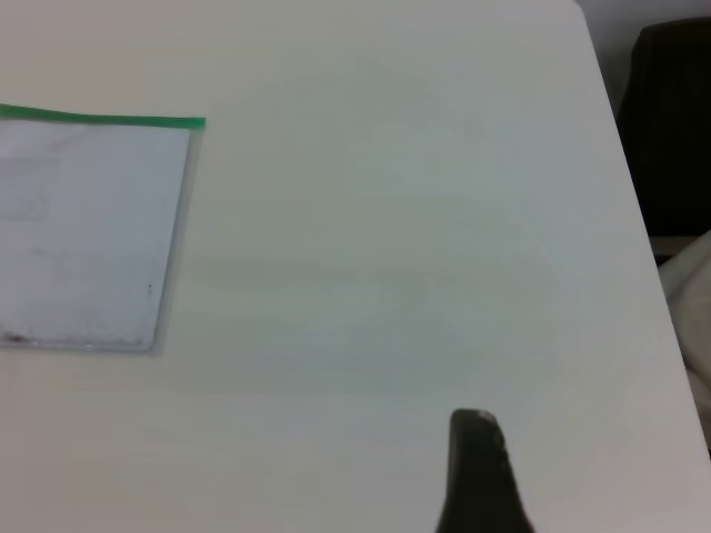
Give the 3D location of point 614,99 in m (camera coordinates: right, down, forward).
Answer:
(0.377, -0.246, 0.968)

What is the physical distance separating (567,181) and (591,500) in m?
0.277

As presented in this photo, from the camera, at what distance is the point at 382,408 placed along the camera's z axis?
0.485m

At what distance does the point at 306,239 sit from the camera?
557 millimetres

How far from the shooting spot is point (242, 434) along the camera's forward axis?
18.49 inches

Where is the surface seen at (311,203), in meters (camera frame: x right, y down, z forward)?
(-0.032, -0.059, 0.576)

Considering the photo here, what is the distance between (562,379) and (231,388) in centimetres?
24.4

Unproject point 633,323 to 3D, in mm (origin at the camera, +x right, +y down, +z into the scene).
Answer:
(222, 40, 532)

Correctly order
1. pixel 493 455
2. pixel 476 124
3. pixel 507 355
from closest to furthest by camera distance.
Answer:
pixel 493 455 < pixel 507 355 < pixel 476 124

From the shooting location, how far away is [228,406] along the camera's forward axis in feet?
1.573

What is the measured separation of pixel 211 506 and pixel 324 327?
15.0 centimetres

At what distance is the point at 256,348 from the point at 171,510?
4.91 inches

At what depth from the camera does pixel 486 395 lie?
0.495 metres

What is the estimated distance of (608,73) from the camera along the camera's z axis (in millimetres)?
936

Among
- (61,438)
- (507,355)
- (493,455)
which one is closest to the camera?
(493,455)

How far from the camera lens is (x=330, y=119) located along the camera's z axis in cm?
62.7

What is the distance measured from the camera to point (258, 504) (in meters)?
0.447

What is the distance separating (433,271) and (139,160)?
27.2 centimetres

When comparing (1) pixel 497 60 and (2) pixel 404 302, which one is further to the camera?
(1) pixel 497 60

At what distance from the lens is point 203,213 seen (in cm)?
56.4

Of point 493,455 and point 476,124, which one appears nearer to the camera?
point 493,455

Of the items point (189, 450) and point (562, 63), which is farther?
point (562, 63)

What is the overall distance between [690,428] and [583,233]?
17.5cm
